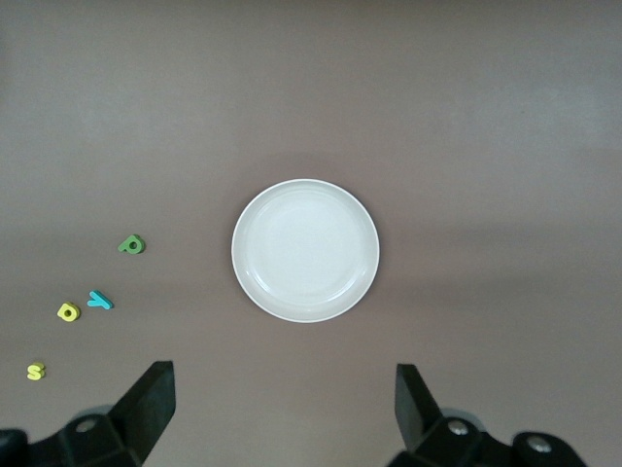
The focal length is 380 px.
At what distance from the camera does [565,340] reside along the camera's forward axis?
54.6 cm

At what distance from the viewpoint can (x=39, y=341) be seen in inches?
22.18

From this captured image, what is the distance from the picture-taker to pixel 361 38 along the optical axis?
477mm

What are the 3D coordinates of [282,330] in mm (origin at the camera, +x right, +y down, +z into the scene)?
(-46, 140, 553)

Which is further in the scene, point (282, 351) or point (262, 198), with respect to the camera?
point (282, 351)

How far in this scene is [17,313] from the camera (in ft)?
1.82

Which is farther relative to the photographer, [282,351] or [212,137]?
[282,351]

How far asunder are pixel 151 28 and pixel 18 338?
1.608 feet

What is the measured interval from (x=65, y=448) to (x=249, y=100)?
46.0 centimetres

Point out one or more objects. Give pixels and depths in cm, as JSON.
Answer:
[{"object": "olive-green letter", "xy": [130, 244], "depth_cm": 52.9}, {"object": "beige plate", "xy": [304, 250], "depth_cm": 52.6}]

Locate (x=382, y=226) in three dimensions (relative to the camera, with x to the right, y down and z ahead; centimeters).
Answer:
(9.5, -1.2, 52.1)

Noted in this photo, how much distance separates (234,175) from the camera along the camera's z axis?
0.51 metres

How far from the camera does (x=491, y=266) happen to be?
1.735 ft

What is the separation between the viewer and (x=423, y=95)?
0.49 metres

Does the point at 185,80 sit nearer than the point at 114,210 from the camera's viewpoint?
Yes

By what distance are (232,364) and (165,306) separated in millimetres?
131

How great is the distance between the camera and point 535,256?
525 millimetres

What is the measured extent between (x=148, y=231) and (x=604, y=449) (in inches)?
29.87
